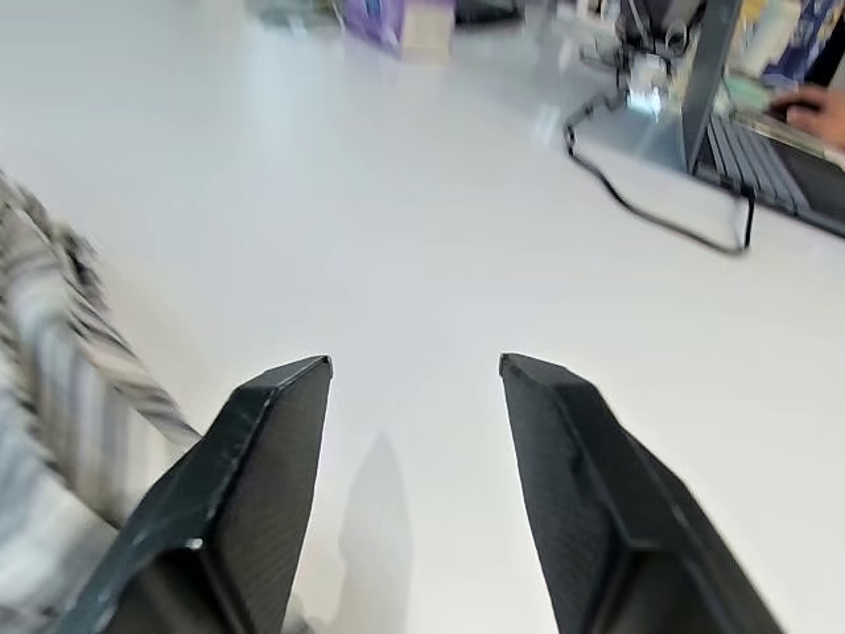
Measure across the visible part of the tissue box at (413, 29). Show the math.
Real size ≈ 14.4 cm
Opposite edges: (350, 29), (452, 29)
Size in pixels = 452 − 350 = 102 px
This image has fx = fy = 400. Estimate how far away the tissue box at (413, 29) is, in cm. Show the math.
Depth = focal length × real size ÷ size in pixels = 400 × 14.4 ÷ 102 = 56.5 cm
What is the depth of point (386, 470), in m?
0.160
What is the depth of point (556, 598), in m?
0.069
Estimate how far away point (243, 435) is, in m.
0.063
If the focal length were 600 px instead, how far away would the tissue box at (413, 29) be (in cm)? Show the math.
Depth = focal length × real size ÷ size in pixels = 600 × 14.4 ÷ 102 = 84.7 cm
